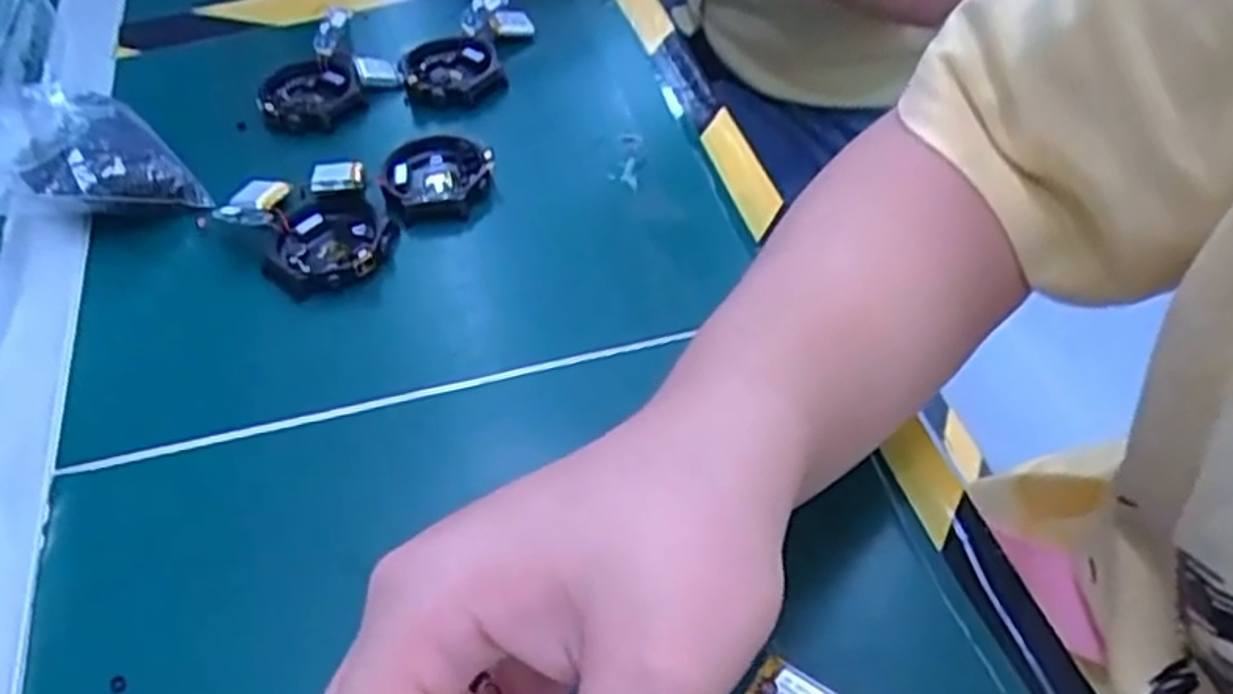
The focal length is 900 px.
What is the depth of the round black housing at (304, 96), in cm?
45.2
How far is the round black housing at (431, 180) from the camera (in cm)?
40.5
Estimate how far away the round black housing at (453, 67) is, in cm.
45.6
